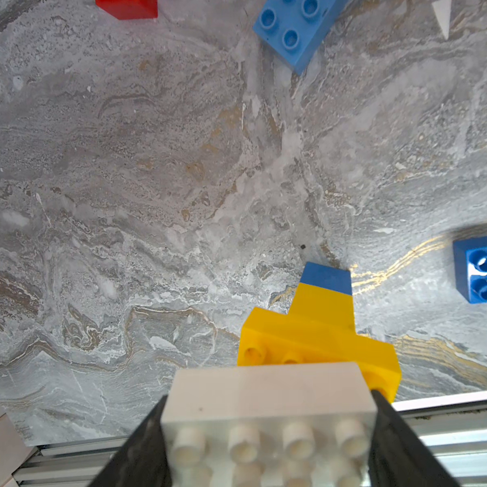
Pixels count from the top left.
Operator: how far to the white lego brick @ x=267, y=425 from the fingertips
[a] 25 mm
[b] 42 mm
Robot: a
